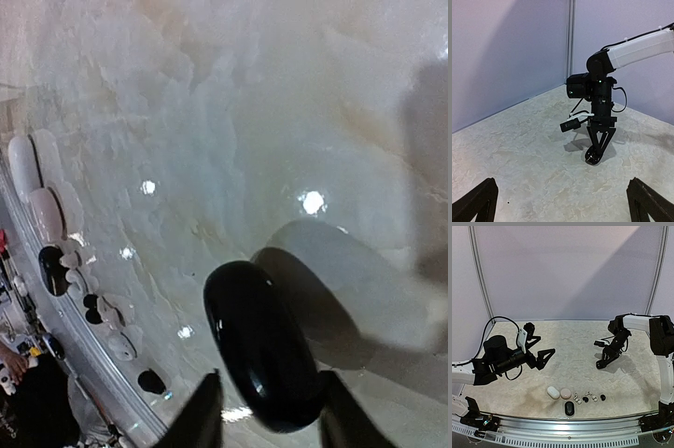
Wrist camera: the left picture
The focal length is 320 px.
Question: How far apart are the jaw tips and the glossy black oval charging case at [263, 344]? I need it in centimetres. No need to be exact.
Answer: 2 centimetres

